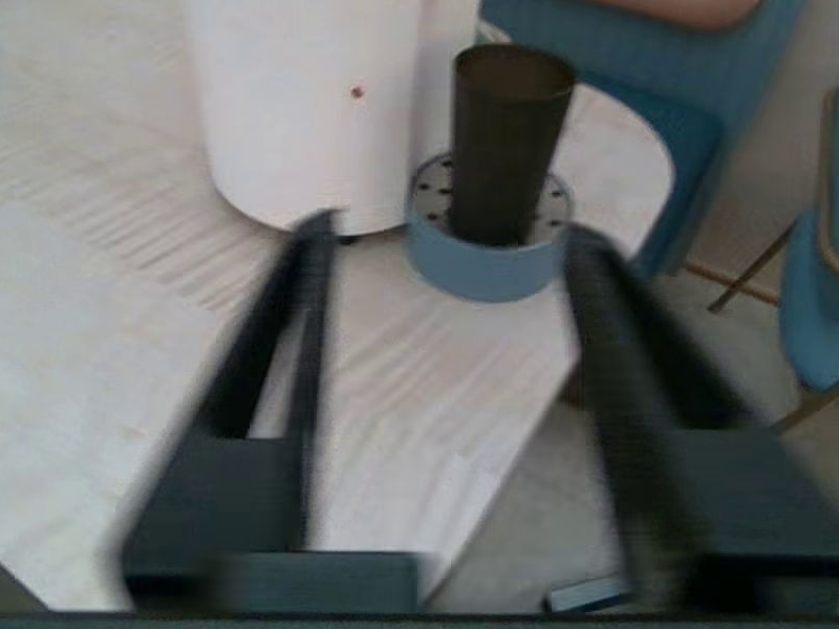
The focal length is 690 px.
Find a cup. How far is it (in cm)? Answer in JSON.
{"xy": [493, 113], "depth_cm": 41.8}
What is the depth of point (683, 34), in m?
1.31
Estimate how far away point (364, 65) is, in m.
0.44
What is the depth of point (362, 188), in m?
0.51
